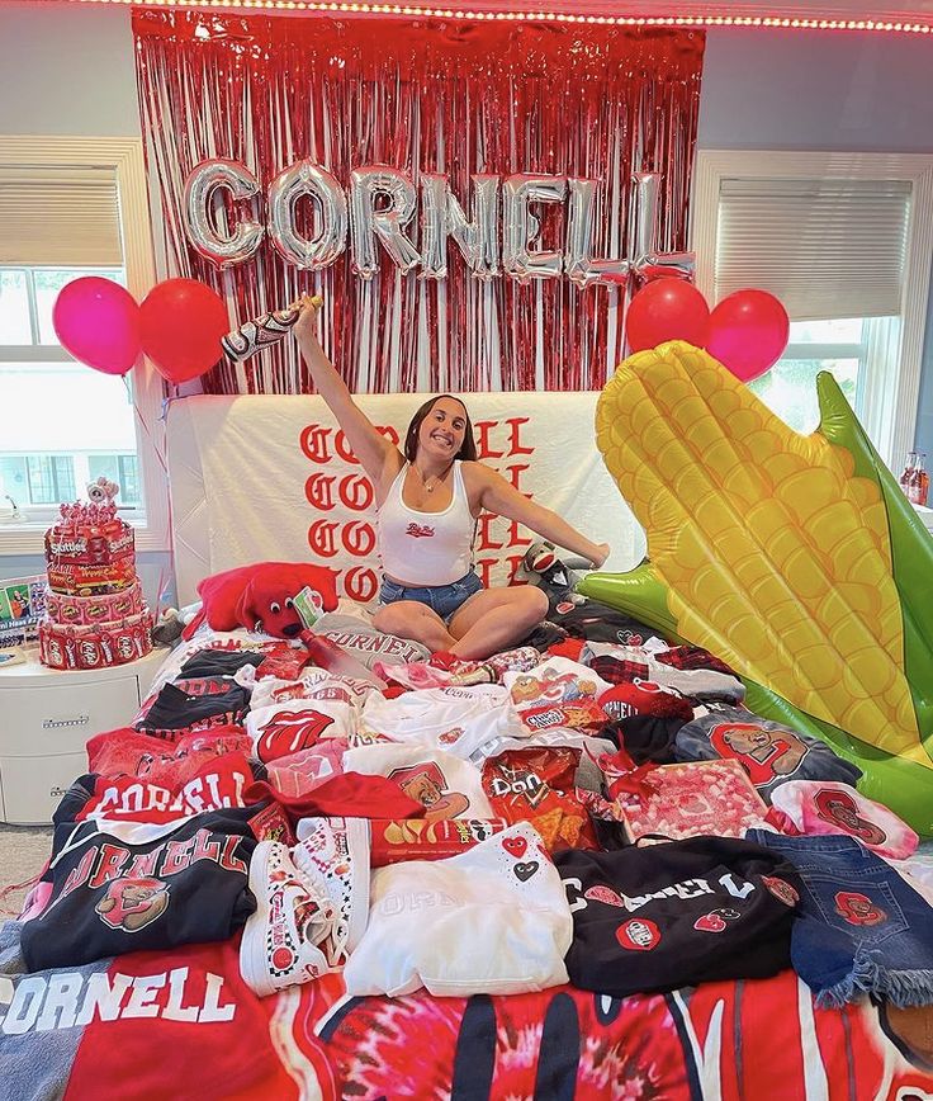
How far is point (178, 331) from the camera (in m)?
2.934
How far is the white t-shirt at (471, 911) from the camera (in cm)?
118.0
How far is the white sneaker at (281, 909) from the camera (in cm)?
119.4
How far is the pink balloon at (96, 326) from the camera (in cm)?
290.8
